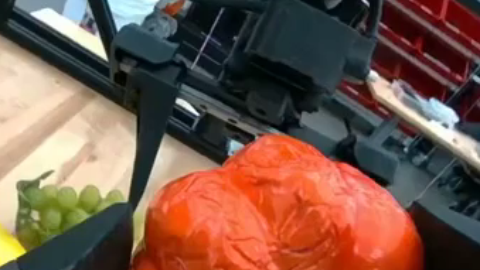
Query: OK, so which way does the green fruit at 88,201 need to be slid to line up with the gripper, left or right in this view?
Result: right
Query: i'm wondering: would 6 in forward leave the fingertips short of the green fruit at 88,201?
Result: yes
